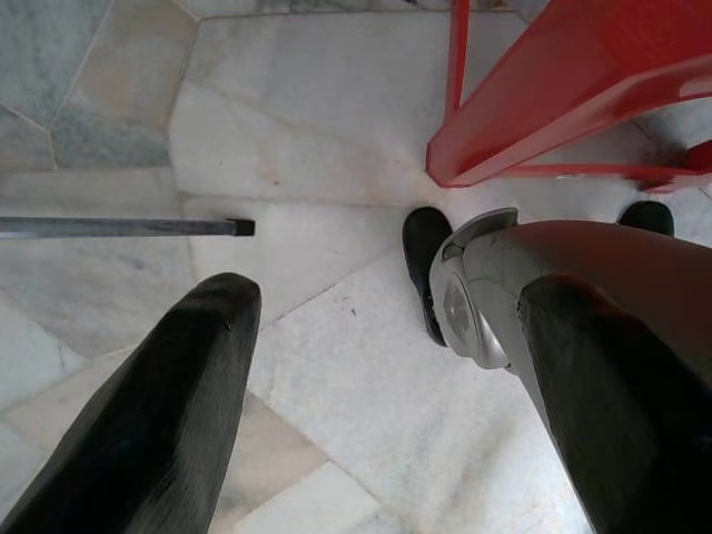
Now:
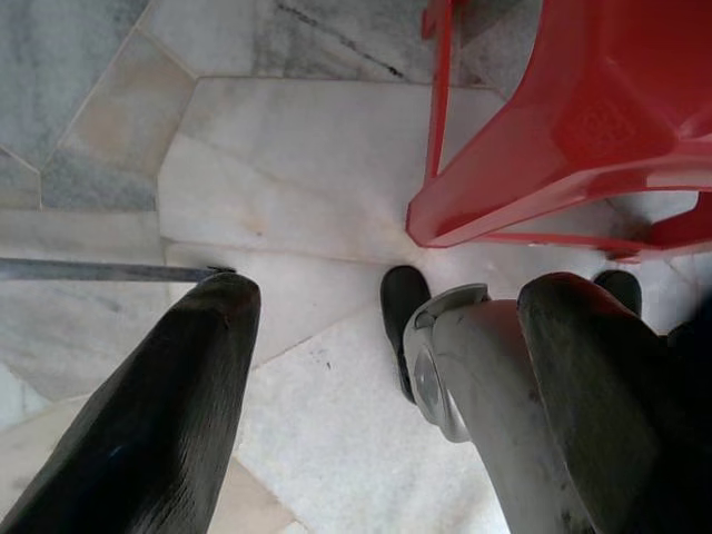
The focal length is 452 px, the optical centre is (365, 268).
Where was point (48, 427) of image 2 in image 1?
[87, 383]
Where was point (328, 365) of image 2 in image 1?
[353, 312]
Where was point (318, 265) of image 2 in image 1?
[338, 211]
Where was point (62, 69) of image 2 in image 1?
[59, 19]
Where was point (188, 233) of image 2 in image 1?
[204, 185]
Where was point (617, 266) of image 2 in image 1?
[649, 197]
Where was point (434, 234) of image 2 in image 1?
[456, 172]
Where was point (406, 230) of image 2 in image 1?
[426, 171]
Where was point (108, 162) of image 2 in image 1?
[117, 117]
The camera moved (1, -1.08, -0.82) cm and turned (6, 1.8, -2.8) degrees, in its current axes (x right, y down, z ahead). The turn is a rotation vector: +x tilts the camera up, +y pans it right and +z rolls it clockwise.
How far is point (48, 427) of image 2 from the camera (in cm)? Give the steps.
Match in image 1: (87, 383)
Lens distortion: small
With the camera's turn undone = (87, 383) rotated by (-6, -1.8, 2.8) degrees = (51, 423)
Disparity in y = 423 - 427 = -4 px, too small to triangulate
Estimated depth: about 62.8 cm
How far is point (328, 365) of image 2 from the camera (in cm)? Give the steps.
Match in image 1: (353, 312)
Lens distortion: small
With the camera's turn undone = (353, 312) rotated by (-6, -1.8, 2.8) degrees = (335, 360)
Disparity in x = 335 - 328 = 7 px, too small to triangulate
Estimated depth: about 62.2 cm
